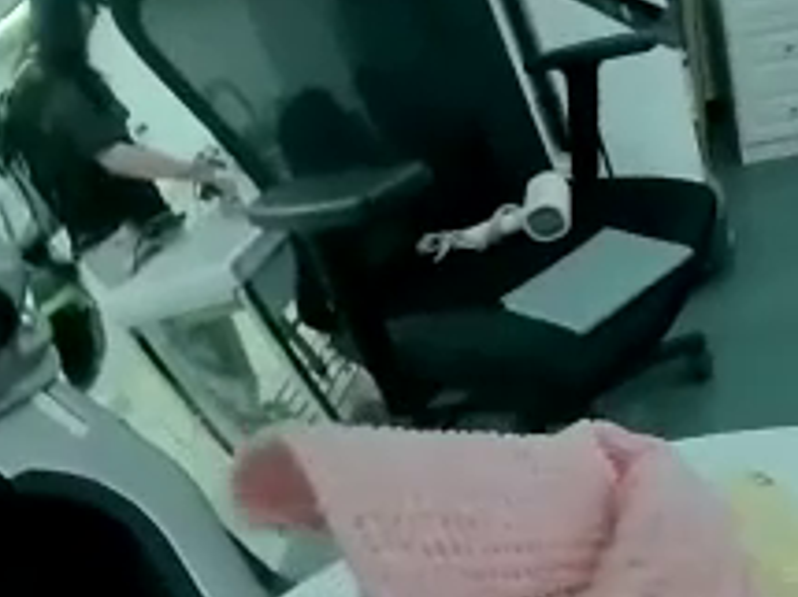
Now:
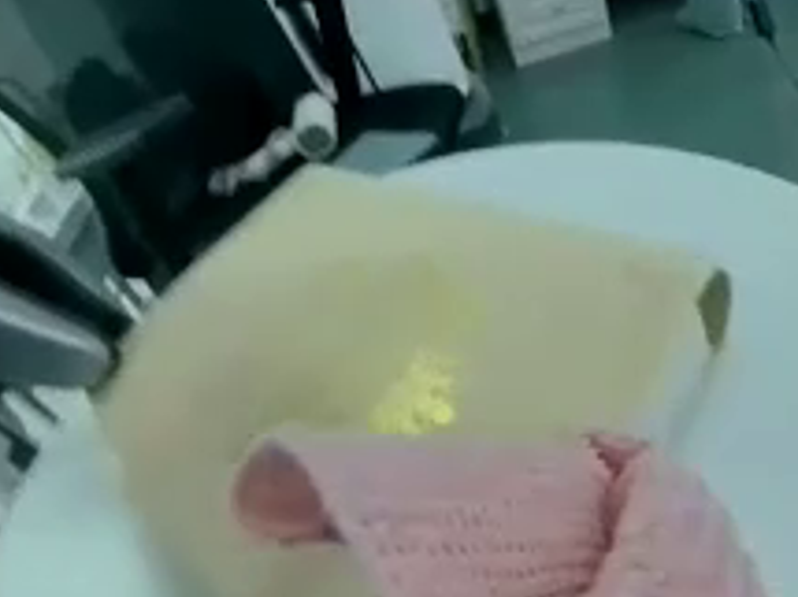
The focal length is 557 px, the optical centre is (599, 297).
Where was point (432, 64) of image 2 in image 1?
[677, 158]
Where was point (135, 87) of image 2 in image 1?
[362, 130]
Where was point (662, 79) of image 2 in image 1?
out of view
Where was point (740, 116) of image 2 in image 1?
out of view
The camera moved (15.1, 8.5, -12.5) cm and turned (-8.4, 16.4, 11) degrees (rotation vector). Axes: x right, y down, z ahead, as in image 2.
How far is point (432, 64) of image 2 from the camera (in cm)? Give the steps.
Match in image 1: (677, 158)
Lens distortion: too large to triangulate
Estimated depth ~ 136.8 cm
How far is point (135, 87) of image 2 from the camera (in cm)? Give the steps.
Match in image 1: (362, 130)
Lens distortion: too large to triangulate
Estimated depth ~ 78.8 cm
